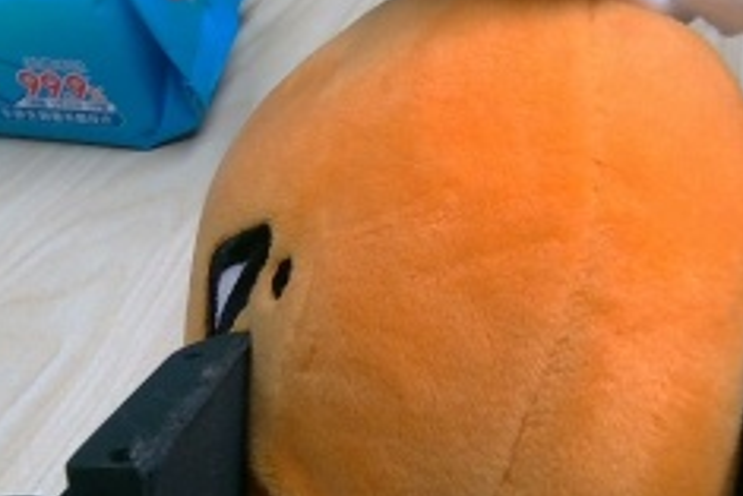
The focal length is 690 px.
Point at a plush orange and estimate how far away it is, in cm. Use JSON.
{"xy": [497, 254], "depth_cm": 7.4}
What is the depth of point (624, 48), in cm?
8.4
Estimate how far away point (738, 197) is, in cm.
8.3
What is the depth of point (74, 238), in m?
0.214
